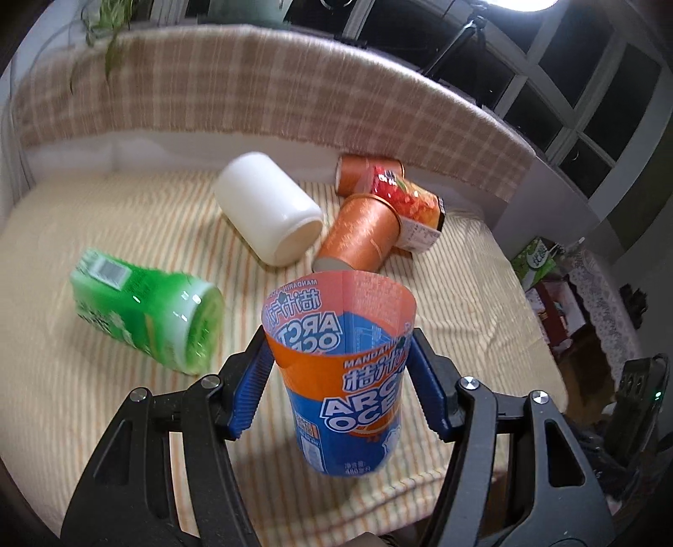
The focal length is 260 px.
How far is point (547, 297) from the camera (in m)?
0.539
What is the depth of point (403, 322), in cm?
9.7
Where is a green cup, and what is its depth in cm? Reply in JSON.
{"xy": [147, 311], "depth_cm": 12.1}
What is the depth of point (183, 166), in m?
0.289
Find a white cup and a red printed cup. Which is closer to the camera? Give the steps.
White cup: at (269, 208), depth ~ 20.4 cm
Red printed cup: at (416, 210), depth ~ 26.8 cm
Compare the depths: 20.4 < 26.8
Closer: white cup
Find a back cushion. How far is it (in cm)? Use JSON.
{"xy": [252, 84], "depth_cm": 22.9}
